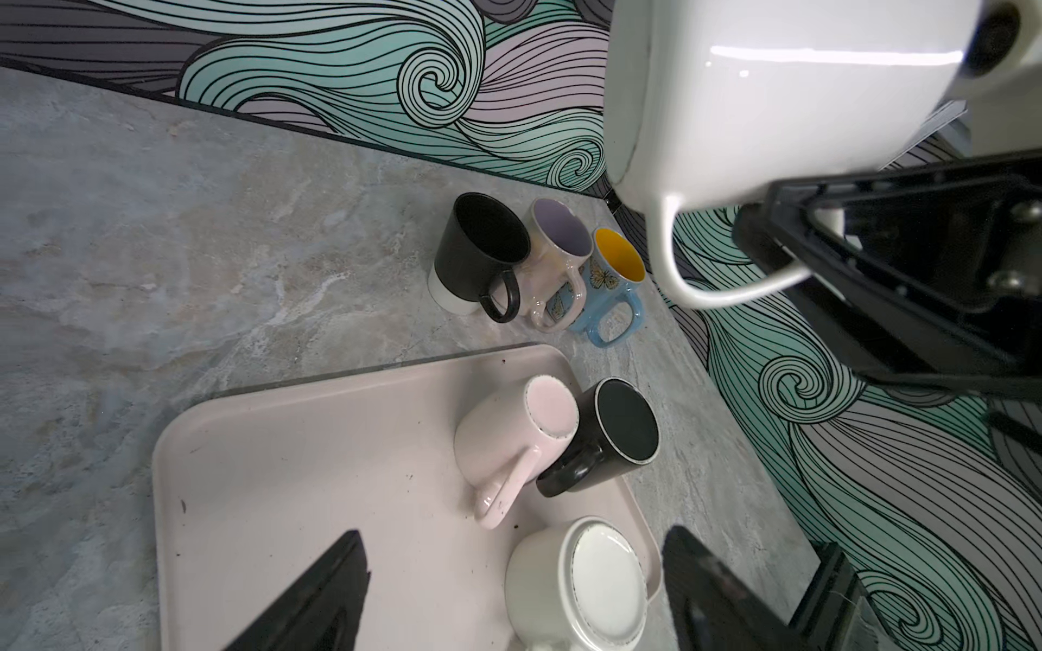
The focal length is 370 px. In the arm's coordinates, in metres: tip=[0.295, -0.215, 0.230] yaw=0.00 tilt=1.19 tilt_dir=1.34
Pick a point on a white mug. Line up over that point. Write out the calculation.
White mug: at (515, 432)
Spot straight below the gripper: (351, 606)
Offset right in the image ≈ 0.078 m
Offset up in the image ≈ 0.097 m
Image right, in the arm's axes = (cos(yaw), sin(yaw)) = (cos(0.00), sin(0.00)) = (1.000, 0.000)
Image up, in the arm's axes = (-sin(yaw), cos(yaw)) = (0.000, 1.000)
Move = offset right × image right + offset up × image up = 0.078 × (1.000, 0.000) + 0.097 × (0.000, 1.000) = (0.078, 0.097) m
Goal = tip + move = (0.295, -0.215) + (0.078, 0.097) = (0.373, -0.118) m
Length of the move = √(0.078² + 0.097²) = 0.124 m
Lined up before moving (within 0.02 m)? 0.124 ≥ 0.02, so no
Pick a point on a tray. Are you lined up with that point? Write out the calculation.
Tray: at (287, 466)
Spot straight below the gripper: (351, 606)
Offset right in the image ≈ -0.064 m
Offset up in the image ≈ 0.078 m
Image right, in the arm's axes = (cos(yaw), sin(yaw)) = (cos(0.00), sin(0.00)) = (1.000, 0.000)
Image up, in the arm's axes = (-sin(yaw), cos(yaw)) = (0.000, 1.000)
Move = offset right × image right + offset up × image up = -0.064 × (1.000, 0.000) + 0.078 × (0.000, 1.000) = (-0.064, 0.078) m
Goal = tip + move = (0.295, -0.215) + (-0.064, 0.078) = (0.231, -0.137) m
Length of the move = √((-0.064)² + 0.078²) = 0.101 m
Lined up (within 0.02 m)? 0.101 ≥ 0.02, so no
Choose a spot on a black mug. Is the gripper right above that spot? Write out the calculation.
Black mug: at (457, 269)
Spot straight below the gripper: (351, 606)
Offset right in the image ≈ 0.026 m
Offset up in the image ≈ 0.258 m
Image right, in the arm's axes = (cos(yaw), sin(yaw)) = (cos(0.00), sin(0.00)) = (1.000, 0.000)
Image up, in the arm's axes = (-sin(yaw), cos(yaw)) = (0.000, 1.000)
Move = offset right × image right + offset up × image up = 0.026 × (1.000, 0.000) + 0.258 × (0.000, 1.000) = (0.026, 0.258) m
Goal = tip + move = (0.295, -0.215) + (0.026, 0.258) = (0.321, 0.043) m
Length of the move = √(0.026² + 0.258²) = 0.259 m
Lined up (within 0.02 m)? 0.259 ≥ 0.02, so no
